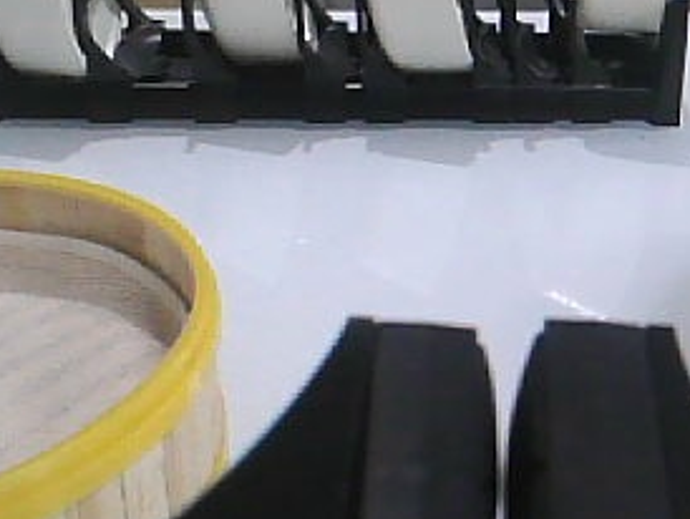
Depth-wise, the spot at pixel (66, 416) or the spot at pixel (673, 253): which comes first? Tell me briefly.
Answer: Closer: the spot at pixel (66, 416)
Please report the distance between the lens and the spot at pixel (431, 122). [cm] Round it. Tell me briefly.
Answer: Close to 71 centimeters.
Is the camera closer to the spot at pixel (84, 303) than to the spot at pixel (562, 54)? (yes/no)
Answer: yes
